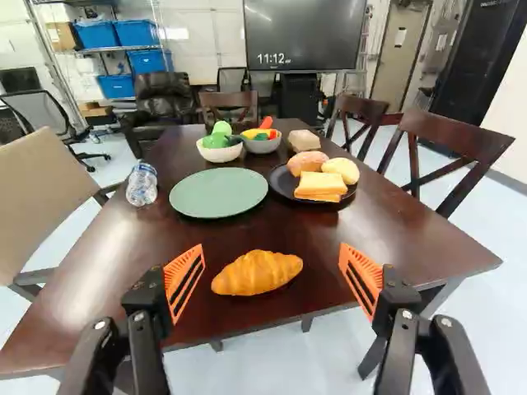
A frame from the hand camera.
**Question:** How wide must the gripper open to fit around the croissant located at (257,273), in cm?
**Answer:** Approx. 6 cm

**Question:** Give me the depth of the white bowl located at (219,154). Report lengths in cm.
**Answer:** Approx. 67 cm

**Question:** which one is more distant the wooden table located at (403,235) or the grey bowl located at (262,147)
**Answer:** The grey bowl

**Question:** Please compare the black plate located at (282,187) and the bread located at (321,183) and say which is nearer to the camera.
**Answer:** The bread

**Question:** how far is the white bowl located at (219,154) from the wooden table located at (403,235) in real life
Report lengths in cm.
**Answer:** Approx. 57 cm

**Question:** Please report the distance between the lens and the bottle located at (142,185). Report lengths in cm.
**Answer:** Approx. 48 cm

